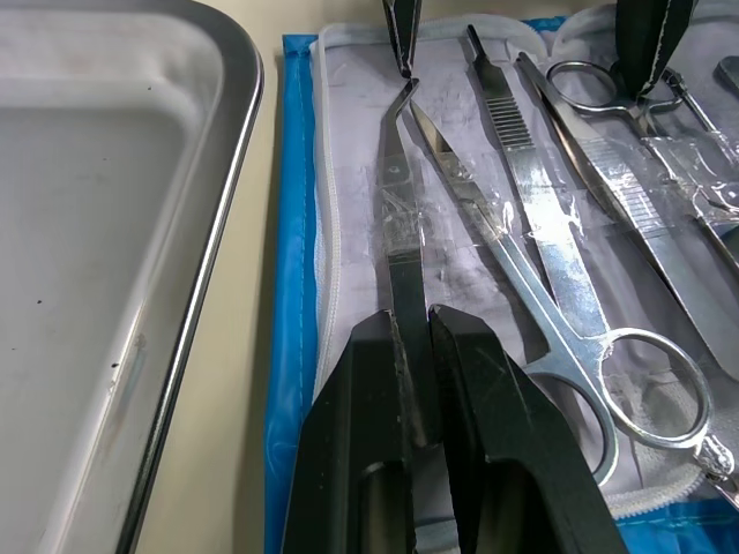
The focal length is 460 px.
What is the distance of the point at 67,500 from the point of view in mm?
98

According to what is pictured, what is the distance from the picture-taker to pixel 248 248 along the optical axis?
13.0 cm

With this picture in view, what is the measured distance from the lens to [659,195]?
0.415 feet

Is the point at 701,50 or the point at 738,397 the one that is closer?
the point at 738,397

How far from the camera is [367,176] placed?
13.4 cm

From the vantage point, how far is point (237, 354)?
11.4 centimetres

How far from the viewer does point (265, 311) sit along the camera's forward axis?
0.121m

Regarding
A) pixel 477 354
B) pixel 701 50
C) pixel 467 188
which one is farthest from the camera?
pixel 701 50

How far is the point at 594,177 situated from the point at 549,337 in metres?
0.057

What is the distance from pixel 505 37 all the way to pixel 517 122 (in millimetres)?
45

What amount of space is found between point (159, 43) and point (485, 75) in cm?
11.2

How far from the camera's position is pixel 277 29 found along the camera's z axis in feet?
0.585

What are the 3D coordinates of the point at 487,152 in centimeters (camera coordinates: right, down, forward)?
(3.6, -3.8, 13.9)

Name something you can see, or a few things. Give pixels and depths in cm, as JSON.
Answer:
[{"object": "slim bent-tipped instrument", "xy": [397, 196], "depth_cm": 12.8}]

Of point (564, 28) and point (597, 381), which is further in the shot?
point (564, 28)

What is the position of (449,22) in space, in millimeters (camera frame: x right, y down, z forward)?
(30, -95, 169)

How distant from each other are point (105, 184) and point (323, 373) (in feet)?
0.326

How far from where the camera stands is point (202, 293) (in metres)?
0.106
